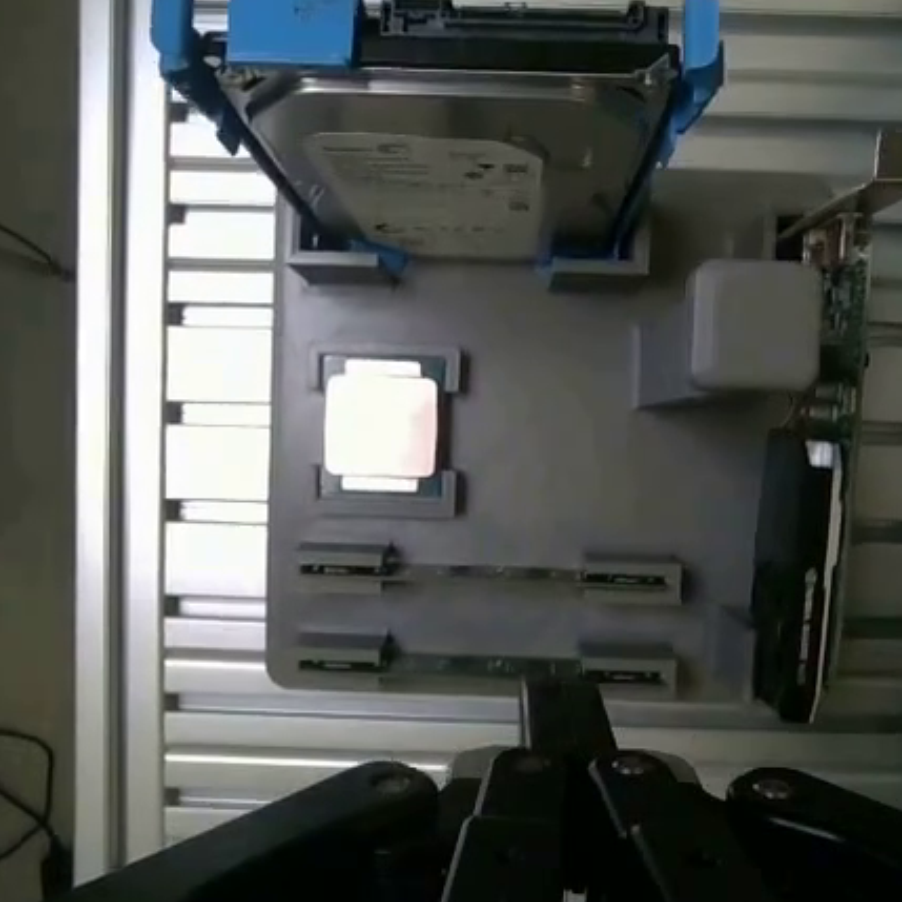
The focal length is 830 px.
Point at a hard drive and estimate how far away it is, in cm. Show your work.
Position in the image: (423, 127)
Opposite edges: (200, 108), (683, 129)
Apparent size = √((683 − 200)² + (129 − 108)²) = 483 px
Physical size ≈ 11.3 cm
Depth = focal length × physical size ÷ apparent size = 830 × 11.3 ÷ 483 = 19.4 cm
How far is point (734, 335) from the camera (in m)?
0.185
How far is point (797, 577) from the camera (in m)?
0.258
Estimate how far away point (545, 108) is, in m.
0.183
